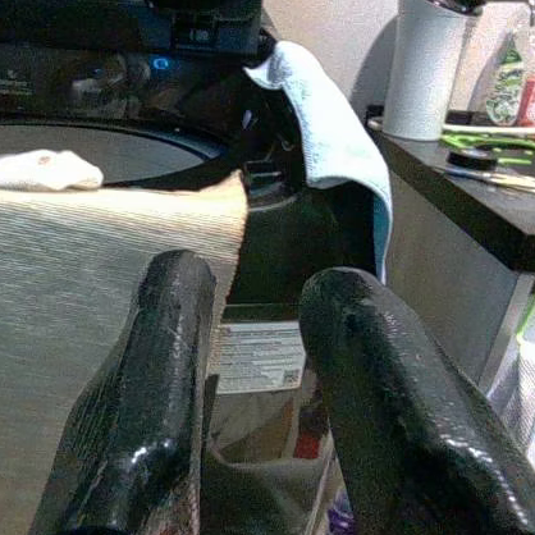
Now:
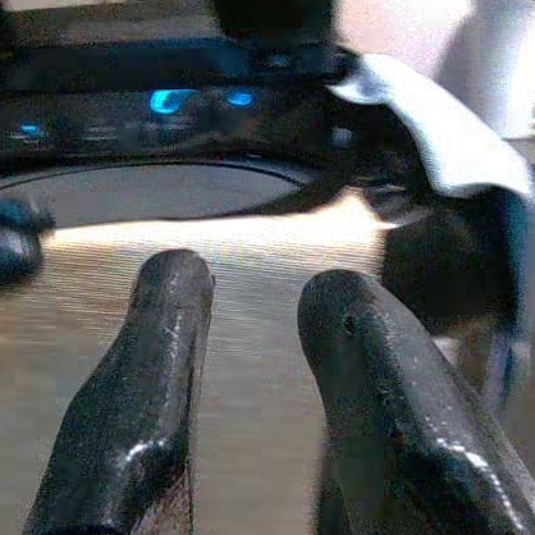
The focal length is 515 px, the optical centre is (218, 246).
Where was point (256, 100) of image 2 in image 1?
[175, 72]
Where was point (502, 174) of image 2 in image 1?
[366, 172]
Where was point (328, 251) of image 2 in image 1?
[193, 229]
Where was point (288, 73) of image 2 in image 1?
[210, 49]
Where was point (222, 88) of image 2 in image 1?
[143, 56]
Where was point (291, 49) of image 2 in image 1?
[215, 25]
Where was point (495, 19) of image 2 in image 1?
[418, 24]
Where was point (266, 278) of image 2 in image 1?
[132, 250]
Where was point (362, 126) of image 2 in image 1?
[267, 110]
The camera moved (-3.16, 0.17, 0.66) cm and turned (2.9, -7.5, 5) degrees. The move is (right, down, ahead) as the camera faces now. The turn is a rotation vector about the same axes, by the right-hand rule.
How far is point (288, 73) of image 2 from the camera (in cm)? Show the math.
Match in image 1: (210, 49)
Lens distortion: small
Corrected for the turn = (210, 49) rotated by (-2.9, 7.5, -5) degrees = (261, 76)
Parallax in x = 261 - 288 = -27 px
Pixels from centre = 261 - 218 = 43 px
Depth = (focal length * move right - pixels from centre * move ahead) / parallax = (515 * (-3.16) - 43 * 0.66) / (-27) = (-1627.4 - 28.38) / (-27) = -1655.78 / (-27) = 61.3 cm
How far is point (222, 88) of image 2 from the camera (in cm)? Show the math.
Match in image 1: (143, 56)
Lens distortion: small
Corrected for the turn = (143, 56) rotated by (-2.9, 7.5, -5) degrees = (197, 91)
Parallax in x = 197 - 222 = -25 px
Pixels from centre = 197 - 218 = -21 px
Depth = (focal length * move right - pixels from centre * move ahead) / parallax = (515 * (-3.16) - (-21) * 0.66) / (-25) = (-1627.4 - (-13.86)) / (-25) = -1613.54 / (-25) = 64.5 cm
